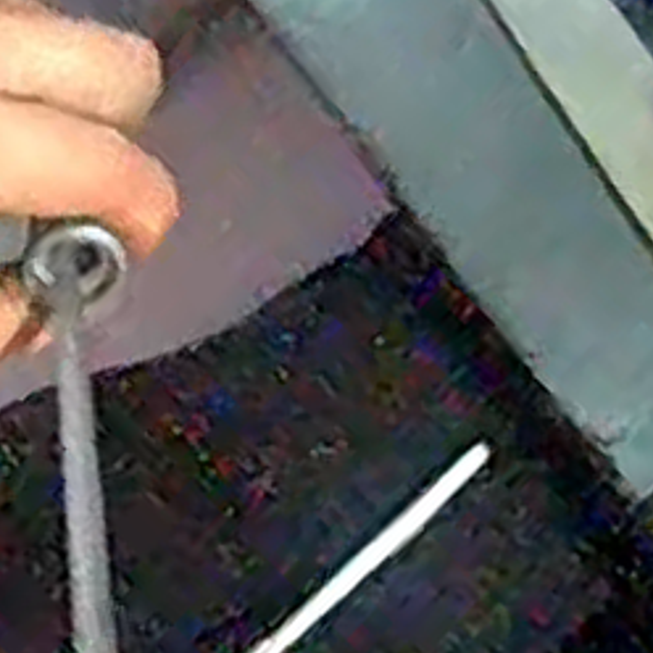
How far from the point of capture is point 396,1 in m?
0.388

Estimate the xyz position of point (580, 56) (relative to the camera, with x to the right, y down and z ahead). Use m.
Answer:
(0.060, -0.063, 0.382)

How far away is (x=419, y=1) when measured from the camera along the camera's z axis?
1.272 ft

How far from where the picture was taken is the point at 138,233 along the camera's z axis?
0.315 m

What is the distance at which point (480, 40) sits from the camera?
1.261 ft

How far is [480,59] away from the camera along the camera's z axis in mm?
384

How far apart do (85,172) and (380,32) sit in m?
0.114

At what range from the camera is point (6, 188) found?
0.290m

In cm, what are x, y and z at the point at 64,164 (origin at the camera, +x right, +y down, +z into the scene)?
(-4.7, -2.9, 29.4)

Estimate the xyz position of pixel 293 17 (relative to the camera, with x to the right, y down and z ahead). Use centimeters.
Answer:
(-0.8, -7.4, 38.9)

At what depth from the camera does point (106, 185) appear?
0.992 ft

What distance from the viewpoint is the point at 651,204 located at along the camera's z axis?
37.3cm

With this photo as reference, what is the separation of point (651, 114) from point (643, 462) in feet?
0.262

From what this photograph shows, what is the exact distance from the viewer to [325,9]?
0.389m
